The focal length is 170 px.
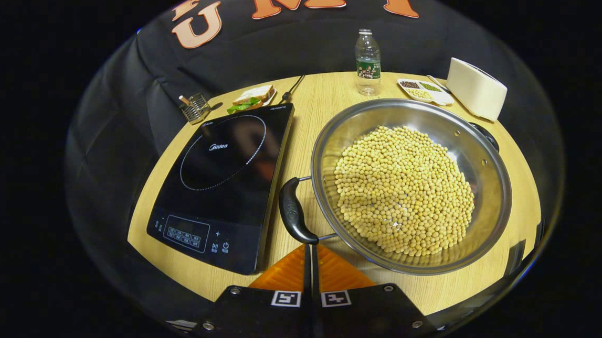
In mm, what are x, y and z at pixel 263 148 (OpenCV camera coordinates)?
(-57, -36, 252)

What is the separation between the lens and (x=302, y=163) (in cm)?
28.0

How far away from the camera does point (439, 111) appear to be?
0.638 ft

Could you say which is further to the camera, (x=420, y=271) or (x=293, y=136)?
(x=293, y=136)

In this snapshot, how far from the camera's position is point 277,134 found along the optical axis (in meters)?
0.27

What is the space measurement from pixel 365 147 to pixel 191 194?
28.9cm

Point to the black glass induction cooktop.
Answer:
[218, 185]

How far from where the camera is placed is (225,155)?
262 mm

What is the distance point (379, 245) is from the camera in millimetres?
155

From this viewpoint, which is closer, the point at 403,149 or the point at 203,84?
the point at 403,149

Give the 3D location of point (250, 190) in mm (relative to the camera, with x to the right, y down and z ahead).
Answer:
(-66, 31, 208)

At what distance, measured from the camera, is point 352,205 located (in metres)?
0.20

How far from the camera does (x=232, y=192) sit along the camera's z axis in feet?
0.69

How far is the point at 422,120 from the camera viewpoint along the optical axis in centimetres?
22.3

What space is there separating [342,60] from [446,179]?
1.984ft

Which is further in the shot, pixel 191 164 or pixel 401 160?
pixel 191 164

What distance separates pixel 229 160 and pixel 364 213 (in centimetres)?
21.7

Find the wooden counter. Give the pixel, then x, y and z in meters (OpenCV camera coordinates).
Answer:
[319, 101], at (0.047, -0.204, 0.410)
